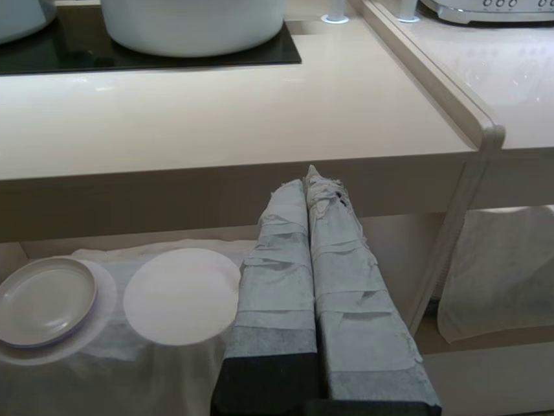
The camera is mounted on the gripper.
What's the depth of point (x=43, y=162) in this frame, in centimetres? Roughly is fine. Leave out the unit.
46

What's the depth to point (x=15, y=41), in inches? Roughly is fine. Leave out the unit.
28

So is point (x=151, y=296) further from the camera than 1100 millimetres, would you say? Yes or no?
No.

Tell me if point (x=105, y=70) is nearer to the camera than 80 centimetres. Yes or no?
Yes.

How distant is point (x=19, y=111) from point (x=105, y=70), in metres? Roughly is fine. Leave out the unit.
0.15

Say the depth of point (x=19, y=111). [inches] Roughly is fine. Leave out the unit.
21

